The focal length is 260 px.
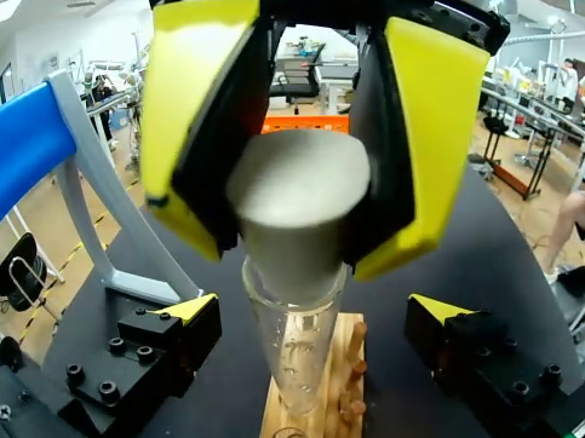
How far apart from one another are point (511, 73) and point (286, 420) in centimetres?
451.1

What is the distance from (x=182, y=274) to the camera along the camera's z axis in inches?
9.86

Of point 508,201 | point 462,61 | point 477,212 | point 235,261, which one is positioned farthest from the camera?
point 508,201

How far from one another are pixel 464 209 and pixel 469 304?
0.197m

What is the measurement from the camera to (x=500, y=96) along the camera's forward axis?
61.55 inches

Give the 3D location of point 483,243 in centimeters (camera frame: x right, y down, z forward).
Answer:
(28.9, 4.2, 31.2)

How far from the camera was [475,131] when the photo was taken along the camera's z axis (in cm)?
276.1

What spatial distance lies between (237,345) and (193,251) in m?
0.161

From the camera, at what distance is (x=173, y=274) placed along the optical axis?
0.239 meters

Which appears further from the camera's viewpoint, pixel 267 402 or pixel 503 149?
pixel 503 149

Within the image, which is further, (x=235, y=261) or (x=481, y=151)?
(x=481, y=151)

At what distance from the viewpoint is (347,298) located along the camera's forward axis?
0.913ft

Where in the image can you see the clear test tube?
(293, 330)

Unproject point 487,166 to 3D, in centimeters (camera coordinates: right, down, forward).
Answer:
(174.8, -45.6, 179.6)

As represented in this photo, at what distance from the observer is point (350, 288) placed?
0.288m

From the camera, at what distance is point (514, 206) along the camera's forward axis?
4.935 feet

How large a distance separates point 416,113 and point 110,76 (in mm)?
3491

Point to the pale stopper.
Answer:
(299, 194)

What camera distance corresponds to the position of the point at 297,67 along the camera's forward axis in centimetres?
315.3
